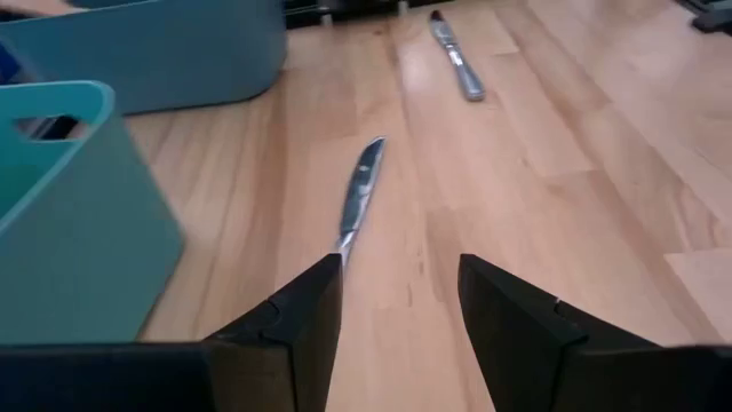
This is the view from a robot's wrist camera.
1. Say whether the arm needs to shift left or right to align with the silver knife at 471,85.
right
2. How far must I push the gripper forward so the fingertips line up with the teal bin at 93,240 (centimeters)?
7.9 centimeters
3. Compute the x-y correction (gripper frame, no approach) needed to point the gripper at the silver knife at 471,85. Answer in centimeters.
right 9.0 centimeters and up 4.7 centimeters
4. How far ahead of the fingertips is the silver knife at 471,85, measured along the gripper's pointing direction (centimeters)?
28.6 centimeters
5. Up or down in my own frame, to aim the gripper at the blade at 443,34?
up
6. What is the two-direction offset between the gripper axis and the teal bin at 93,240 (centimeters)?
left 15.6 centimeters and down 2.6 centimeters
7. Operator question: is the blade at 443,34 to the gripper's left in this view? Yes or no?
no
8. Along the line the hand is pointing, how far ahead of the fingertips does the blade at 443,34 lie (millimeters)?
391 millimeters
